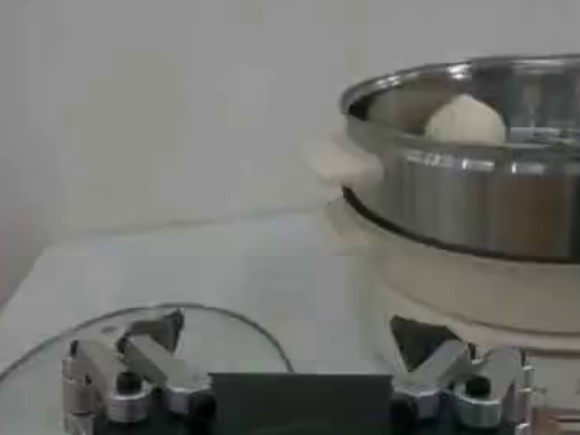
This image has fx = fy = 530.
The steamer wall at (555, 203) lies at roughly 0.306 metres from the camera.
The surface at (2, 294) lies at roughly 0.811 metres from the camera.
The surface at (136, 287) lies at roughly 0.631 metres from the camera.
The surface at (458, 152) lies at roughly 0.316 metres from the camera.
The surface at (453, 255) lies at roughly 0.345 metres from the camera.
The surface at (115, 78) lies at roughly 0.679 metres from the camera.
